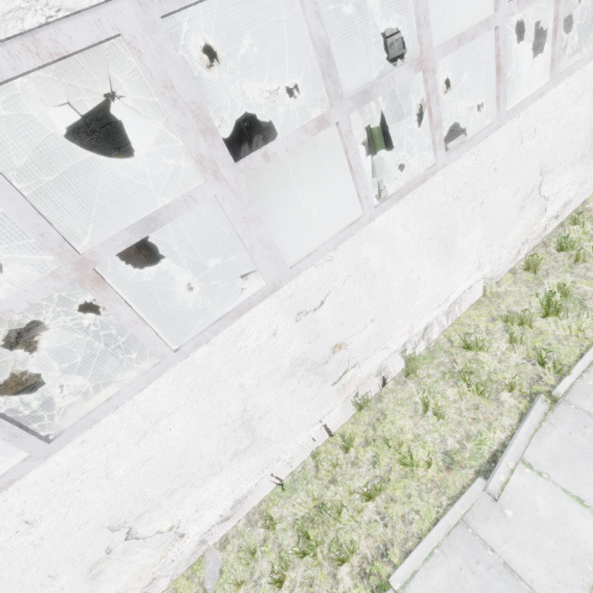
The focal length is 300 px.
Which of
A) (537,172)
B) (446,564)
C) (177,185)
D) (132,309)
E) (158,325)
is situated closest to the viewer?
(132,309)

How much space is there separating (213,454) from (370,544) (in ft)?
6.93

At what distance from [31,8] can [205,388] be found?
10.2 ft

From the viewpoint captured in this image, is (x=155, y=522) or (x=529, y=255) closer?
(x=155, y=522)

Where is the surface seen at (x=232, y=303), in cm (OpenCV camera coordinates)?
(-193, 21, 887)

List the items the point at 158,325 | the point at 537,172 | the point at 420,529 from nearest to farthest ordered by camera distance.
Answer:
1. the point at 420,529
2. the point at 537,172
3. the point at 158,325

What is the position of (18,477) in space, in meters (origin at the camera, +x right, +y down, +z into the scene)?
(-2.45, 1.60, 2.62)

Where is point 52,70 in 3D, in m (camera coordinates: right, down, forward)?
(-6.48, -5.99, 7.88)

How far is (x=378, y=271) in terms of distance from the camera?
3949 millimetres

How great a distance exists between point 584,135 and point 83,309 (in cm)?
1187

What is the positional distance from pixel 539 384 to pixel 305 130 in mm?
4410

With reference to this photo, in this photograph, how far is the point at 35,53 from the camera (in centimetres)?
184

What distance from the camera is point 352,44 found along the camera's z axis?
2022cm

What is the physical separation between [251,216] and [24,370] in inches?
494

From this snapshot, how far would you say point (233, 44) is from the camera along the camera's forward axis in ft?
53.7

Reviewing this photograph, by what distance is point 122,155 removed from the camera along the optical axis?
23.3 feet

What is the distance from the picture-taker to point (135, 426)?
9.73ft

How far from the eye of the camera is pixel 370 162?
1180cm

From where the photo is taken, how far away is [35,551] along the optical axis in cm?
288

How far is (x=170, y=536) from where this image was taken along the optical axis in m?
3.68

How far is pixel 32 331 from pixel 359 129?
58.2ft

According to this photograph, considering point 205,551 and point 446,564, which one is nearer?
point 446,564

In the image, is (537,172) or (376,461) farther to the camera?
(537,172)
